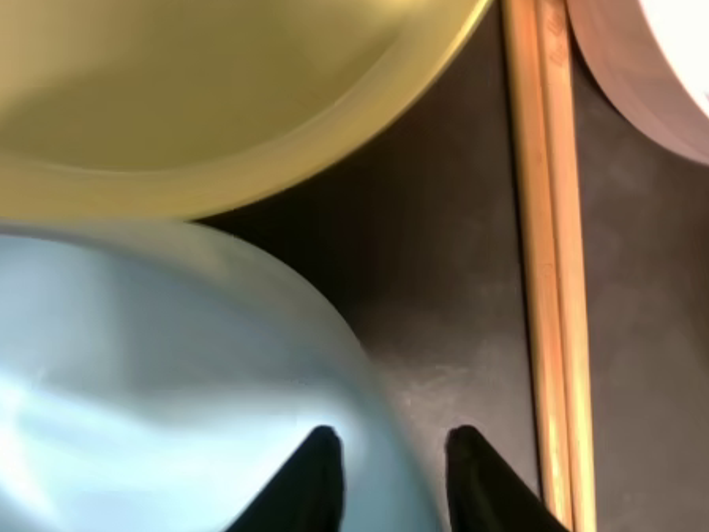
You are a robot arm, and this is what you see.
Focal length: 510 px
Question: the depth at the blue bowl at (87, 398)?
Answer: I'd say 12.4 centimetres.

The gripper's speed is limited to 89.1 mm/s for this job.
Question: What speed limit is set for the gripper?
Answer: The gripper's speed limit is 89.1 mm/s.

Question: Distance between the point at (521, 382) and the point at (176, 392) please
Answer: That's roughly 9.0 centimetres.

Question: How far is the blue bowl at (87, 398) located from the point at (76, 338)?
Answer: My estimate is 1.5 centimetres.

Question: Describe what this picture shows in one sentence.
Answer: Two black gripper fingertips are seen above a dark surface with a pale blue bowl, a yellow bowl, a pair of wooden chopsticks and part of a pinkish round container.

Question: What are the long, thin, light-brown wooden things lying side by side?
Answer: a pair of chopsticks

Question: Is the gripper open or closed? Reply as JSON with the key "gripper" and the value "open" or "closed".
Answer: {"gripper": "open"}

